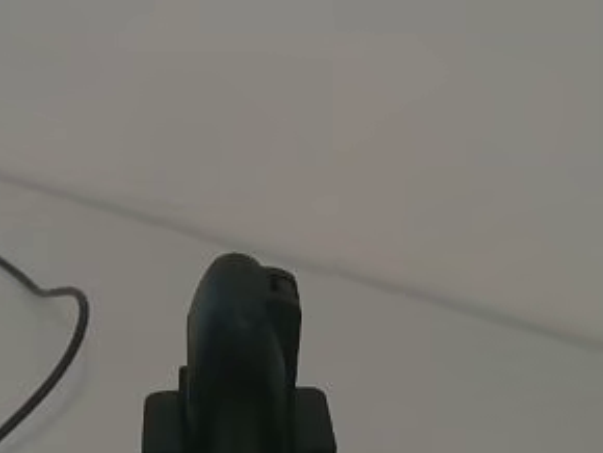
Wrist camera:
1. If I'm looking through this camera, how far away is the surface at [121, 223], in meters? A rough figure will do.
~0.55m
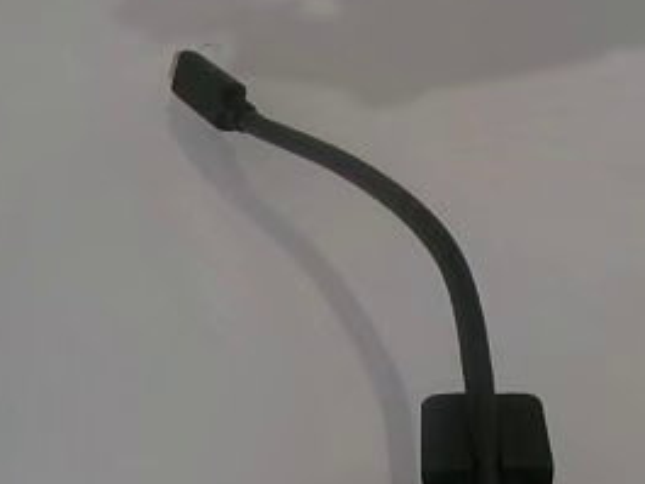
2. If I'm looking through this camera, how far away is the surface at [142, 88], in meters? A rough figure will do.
~0.30m
